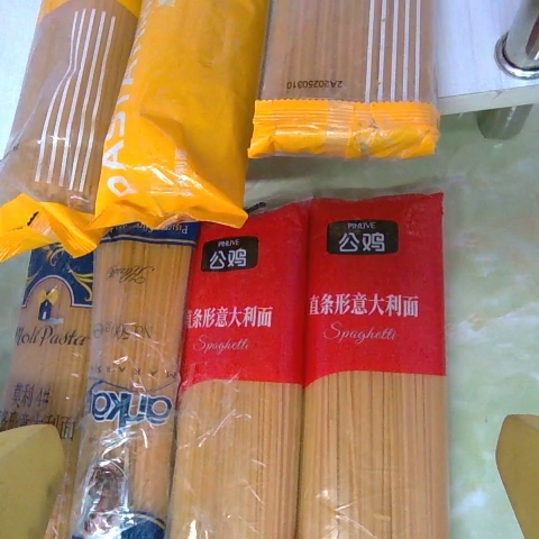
From the camera's view, which side of the red pack at pixel 376,319 should you push, left or right, to slide it toward the yellow spaghetti pack at pixel 180,131? right
If a printer prints this photo starting from its top edge, which of the red pack at pixel 376,319 or the yellow spaghetti pack at pixel 180,131 gets printed first? the yellow spaghetti pack
The gripper is over the red pack at pixel 376,319 and must go to the yellow spaghetti pack at pixel 180,131. Which way across the image should it move, right or left? left
